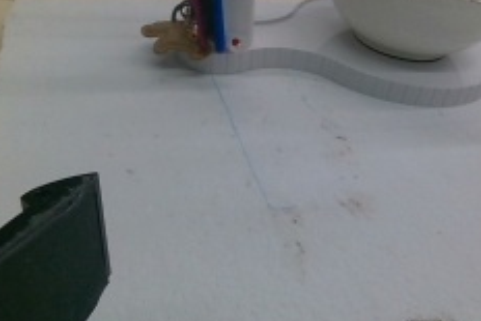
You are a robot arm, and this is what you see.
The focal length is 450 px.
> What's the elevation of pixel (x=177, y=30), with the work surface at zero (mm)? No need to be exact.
22 mm.
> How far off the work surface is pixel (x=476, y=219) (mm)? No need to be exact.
0 mm.
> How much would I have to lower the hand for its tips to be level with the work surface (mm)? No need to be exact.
79 mm.
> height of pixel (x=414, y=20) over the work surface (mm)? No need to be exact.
52 mm.
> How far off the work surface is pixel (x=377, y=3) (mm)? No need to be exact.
56 mm.
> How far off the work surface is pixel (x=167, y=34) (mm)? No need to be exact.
20 mm.
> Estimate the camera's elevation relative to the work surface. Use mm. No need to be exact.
158 mm.
